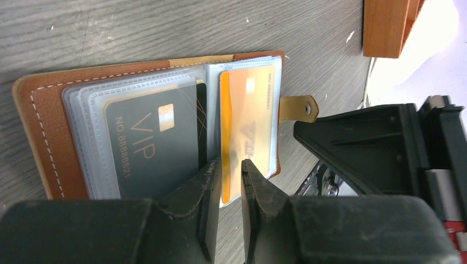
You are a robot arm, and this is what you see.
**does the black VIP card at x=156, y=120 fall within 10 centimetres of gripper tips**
yes

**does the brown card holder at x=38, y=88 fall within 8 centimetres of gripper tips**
no

